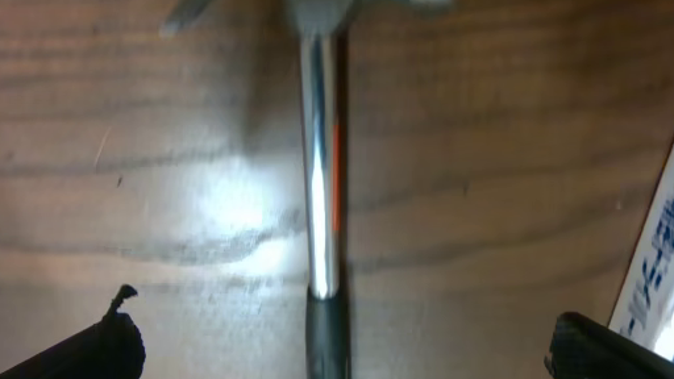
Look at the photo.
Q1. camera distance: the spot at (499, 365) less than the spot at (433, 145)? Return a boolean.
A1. false

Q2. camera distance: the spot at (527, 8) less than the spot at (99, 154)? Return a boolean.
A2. true

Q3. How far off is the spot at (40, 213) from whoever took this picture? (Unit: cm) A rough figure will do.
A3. I'd estimate 14cm.

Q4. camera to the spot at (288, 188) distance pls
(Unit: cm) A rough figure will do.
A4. The depth is 13cm.

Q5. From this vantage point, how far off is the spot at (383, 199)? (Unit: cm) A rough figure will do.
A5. Close to 13cm.

